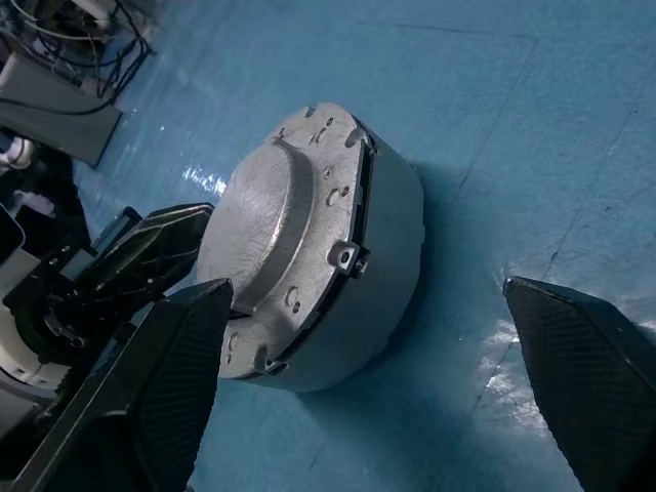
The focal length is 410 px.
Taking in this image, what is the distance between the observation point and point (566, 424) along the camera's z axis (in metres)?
0.078

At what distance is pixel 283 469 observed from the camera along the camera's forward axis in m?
0.144

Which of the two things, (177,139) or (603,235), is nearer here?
(603,235)

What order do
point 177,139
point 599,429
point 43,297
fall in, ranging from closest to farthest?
point 599,429
point 43,297
point 177,139

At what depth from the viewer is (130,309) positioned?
0.607ft

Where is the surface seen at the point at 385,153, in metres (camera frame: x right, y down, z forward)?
(0.019, -0.028, 0.123)

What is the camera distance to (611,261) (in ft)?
0.326

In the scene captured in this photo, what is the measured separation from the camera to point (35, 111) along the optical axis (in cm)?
57.0

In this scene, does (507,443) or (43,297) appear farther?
(43,297)

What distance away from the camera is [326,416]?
14.0 centimetres

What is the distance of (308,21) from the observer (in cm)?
29.0

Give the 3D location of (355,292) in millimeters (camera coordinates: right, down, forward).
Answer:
(8, 12, 108)

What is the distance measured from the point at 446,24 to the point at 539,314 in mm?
148

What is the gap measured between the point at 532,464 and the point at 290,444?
0.082 metres

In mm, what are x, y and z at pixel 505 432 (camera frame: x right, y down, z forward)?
(46, 47, 102)

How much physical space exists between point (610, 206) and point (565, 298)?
42 mm

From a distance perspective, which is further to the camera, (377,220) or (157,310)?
(377,220)

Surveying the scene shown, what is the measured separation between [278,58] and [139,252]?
192mm

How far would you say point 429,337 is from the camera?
4.91 inches

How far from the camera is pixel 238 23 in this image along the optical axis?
40.7cm

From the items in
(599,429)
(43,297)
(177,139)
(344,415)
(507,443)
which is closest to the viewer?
(599,429)

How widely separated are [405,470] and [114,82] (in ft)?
2.635

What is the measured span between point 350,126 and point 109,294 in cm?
13.3
